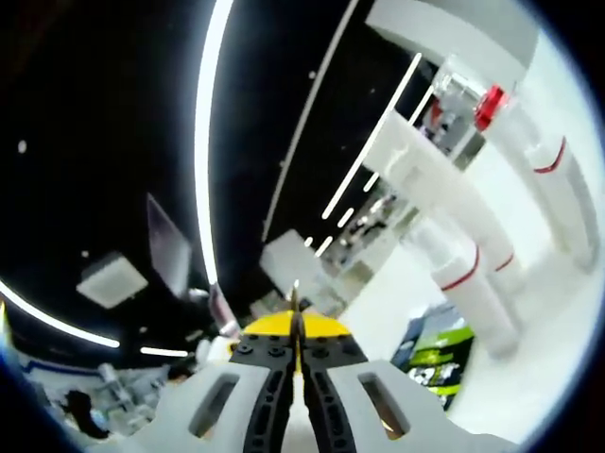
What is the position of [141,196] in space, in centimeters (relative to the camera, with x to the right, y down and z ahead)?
(-184.2, -34.5, 179.4)

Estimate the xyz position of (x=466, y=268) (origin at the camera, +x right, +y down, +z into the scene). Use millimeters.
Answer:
(83, 21, 72)

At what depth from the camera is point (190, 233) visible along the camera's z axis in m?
2.757

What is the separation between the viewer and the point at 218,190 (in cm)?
272.6

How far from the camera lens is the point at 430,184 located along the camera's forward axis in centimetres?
12.4

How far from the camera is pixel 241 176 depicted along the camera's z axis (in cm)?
284.0

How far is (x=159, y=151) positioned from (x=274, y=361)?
2314 millimetres

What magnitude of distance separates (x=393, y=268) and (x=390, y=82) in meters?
4.240

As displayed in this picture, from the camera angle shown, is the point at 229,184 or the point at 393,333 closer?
the point at 393,333

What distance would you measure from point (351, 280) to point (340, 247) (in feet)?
6.025

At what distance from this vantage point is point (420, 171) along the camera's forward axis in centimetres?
12.6

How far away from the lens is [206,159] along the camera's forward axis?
1.866m

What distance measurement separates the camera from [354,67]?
2378 mm

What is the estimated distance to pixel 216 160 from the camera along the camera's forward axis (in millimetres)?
2341

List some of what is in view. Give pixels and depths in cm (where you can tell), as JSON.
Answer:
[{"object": "green packet", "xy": [437, 351], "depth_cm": 12.6}, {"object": "red-capped bottle", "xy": [534, 161]}]

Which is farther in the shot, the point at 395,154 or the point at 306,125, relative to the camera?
the point at 306,125

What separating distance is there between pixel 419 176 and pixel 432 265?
7.3 cm
